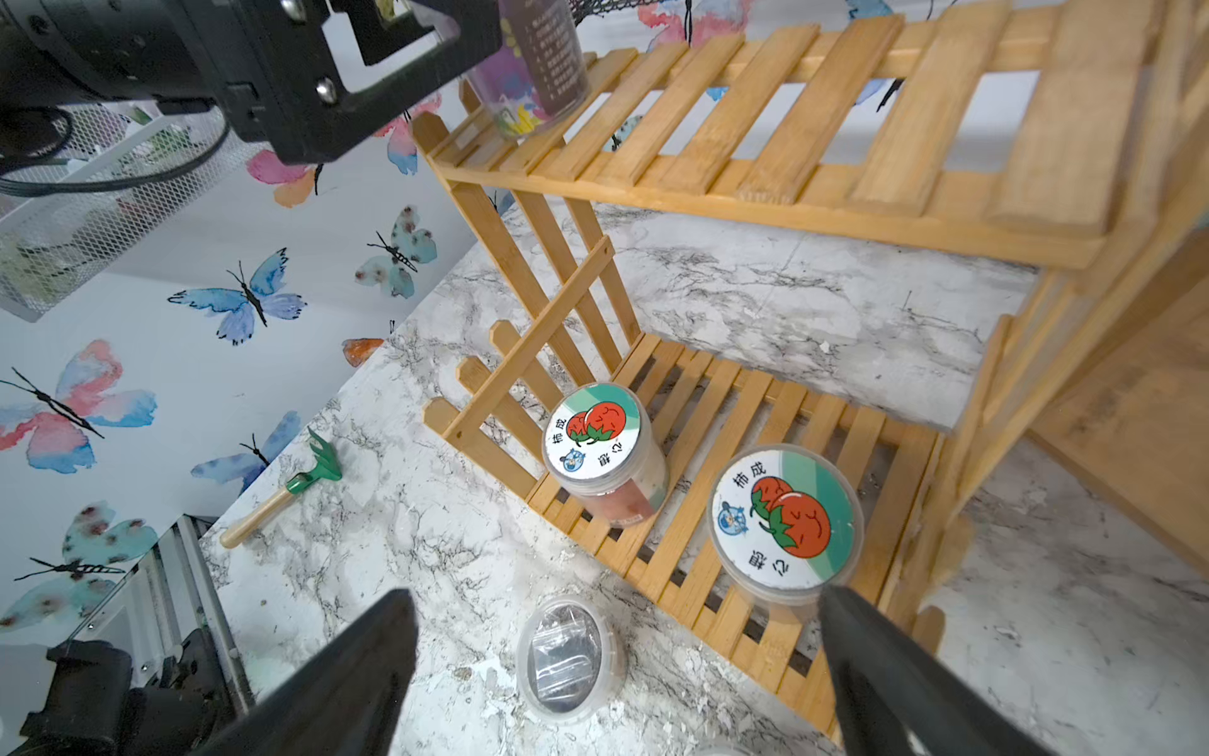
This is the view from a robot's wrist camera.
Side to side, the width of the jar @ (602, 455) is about 0.08m.
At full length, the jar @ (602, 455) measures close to 0.11m.
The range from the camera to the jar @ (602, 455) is 0.30m.
